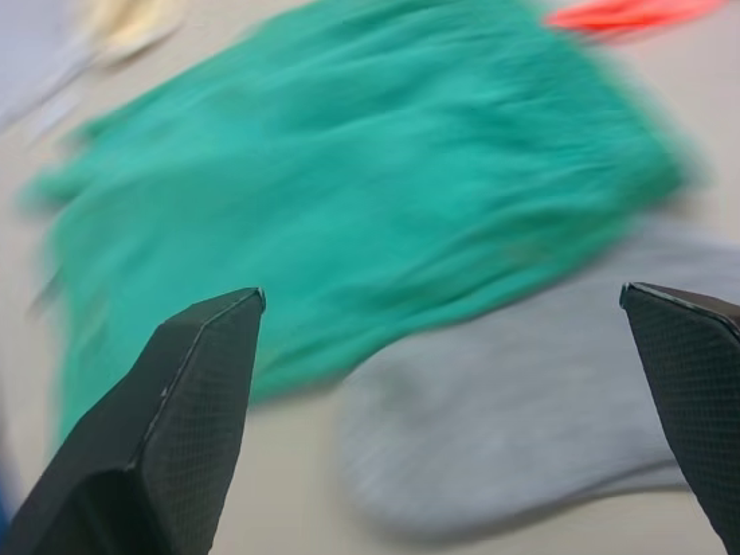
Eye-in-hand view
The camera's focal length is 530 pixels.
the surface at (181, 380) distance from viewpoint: 7 centimeters
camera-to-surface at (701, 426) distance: 8 centimeters
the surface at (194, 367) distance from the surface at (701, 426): 7 centimeters
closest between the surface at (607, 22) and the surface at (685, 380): the surface at (685, 380)
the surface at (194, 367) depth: 7 centimeters
